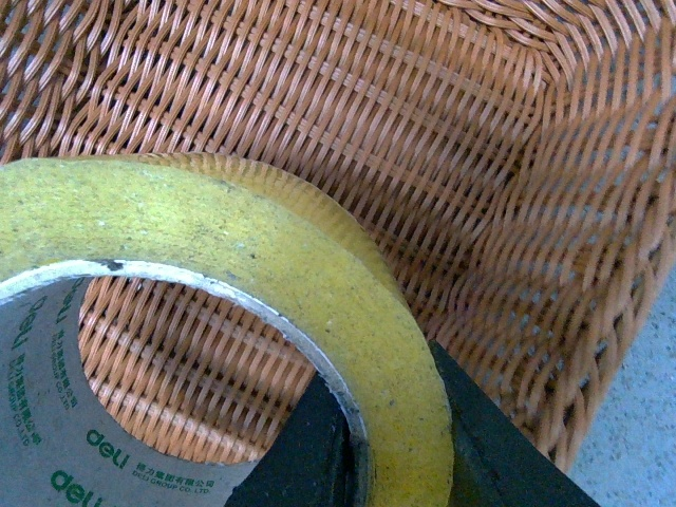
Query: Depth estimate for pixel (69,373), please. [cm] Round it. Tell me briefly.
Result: Pixel (69,373) lies at roughly 11 cm from the camera.
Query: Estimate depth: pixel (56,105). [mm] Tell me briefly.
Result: Pixel (56,105) lies at roughly 153 mm from the camera.
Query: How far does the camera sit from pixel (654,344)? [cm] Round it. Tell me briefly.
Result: The range from the camera to pixel (654,344) is 19 cm.
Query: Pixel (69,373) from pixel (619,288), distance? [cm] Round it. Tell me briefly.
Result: The 3D distance between pixel (69,373) and pixel (619,288) comes to 15 cm.
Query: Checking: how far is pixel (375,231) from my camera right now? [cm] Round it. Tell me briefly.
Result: Along the camera's viewing axis, pixel (375,231) is 17 cm out.
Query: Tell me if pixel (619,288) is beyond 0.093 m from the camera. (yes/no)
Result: Yes
